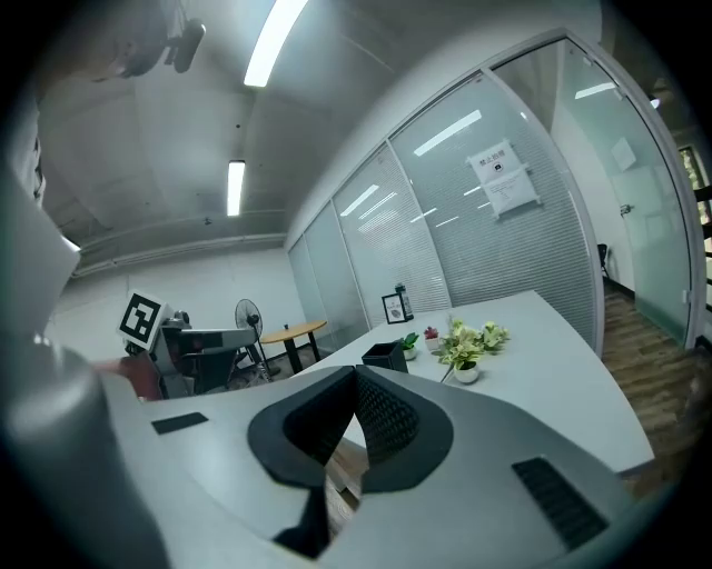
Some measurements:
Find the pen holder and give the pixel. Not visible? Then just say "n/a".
(383, 357)
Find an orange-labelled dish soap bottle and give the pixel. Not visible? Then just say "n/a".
n/a
